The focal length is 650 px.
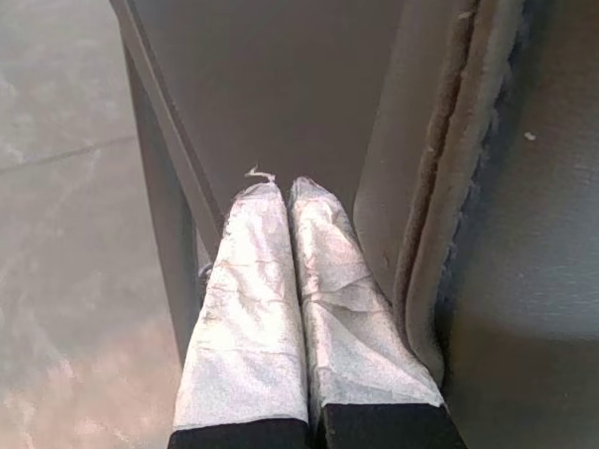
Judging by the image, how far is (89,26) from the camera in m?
1.350

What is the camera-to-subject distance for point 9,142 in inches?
43.15

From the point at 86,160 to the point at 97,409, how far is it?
18.52 inches

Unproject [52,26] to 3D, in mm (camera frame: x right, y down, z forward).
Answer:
(-533, -428, 1340)

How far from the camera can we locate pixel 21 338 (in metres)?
0.842

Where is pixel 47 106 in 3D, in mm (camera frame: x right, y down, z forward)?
(-475, -222, 1169)

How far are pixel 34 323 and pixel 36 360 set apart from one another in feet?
0.196

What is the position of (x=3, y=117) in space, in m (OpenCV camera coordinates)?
(-0.547, -0.198, 1.138)

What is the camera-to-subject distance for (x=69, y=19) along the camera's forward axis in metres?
1.361

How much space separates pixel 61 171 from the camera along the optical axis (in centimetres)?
106.0

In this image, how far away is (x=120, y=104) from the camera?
46.61 inches

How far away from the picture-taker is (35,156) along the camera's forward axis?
3.541 ft

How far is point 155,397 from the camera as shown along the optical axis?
2.641 ft

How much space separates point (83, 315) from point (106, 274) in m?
0.078

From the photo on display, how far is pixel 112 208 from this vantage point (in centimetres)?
101.3

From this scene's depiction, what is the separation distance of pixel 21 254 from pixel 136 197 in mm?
203
